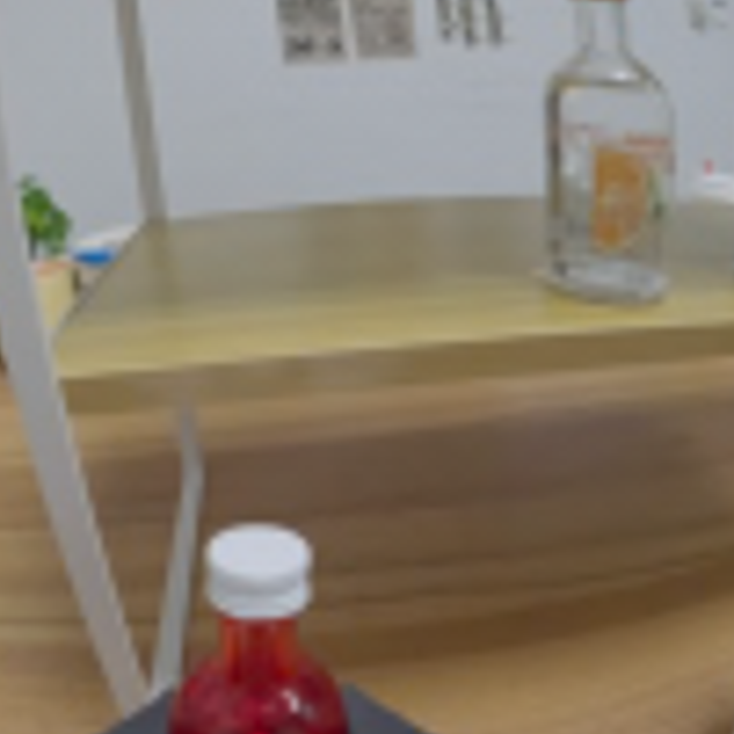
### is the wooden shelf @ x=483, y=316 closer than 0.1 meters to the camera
No

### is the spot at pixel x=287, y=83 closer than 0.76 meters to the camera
No

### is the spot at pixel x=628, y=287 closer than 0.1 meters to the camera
No

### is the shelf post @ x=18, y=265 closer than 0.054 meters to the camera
No

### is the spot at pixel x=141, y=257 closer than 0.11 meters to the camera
No

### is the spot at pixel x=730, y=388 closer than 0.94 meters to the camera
Yes

